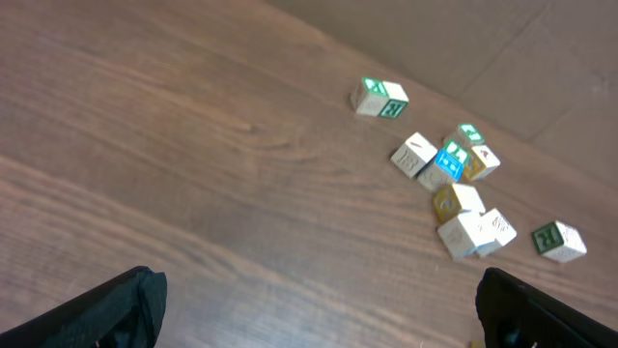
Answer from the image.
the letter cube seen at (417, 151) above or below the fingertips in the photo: above
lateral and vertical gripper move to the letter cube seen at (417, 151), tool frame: right: 10.9 centimeters and down: 4.6 centimeters
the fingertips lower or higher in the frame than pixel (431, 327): higher
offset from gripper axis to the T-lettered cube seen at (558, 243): right: 25.7 centimeters and down: 13.3 centimeters
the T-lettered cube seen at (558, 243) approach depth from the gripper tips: 18.8 centimeters
